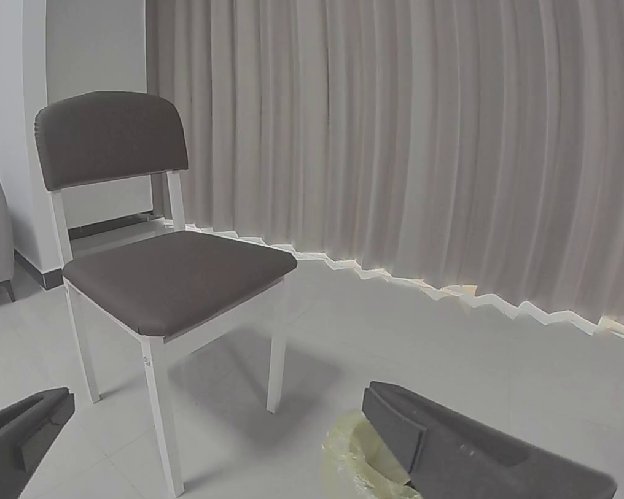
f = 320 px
- the spot at (239, 49) range from camera: 6 feet.
- lens-to-spot at (263, 185) distance: 6 feet.
- camera range to the spot at (339, 226): 6 feet.
- Distance (the spot at (193, 339), the spot at (396, 275)): 5 feet.
- nearer item, the spot at (396, 275) vs the spot at (390, 331): The spot at (390, 331).
- nearer to lens (the spot at (465, 141) / the spot at (193, 339)): The spot at (193, 339).
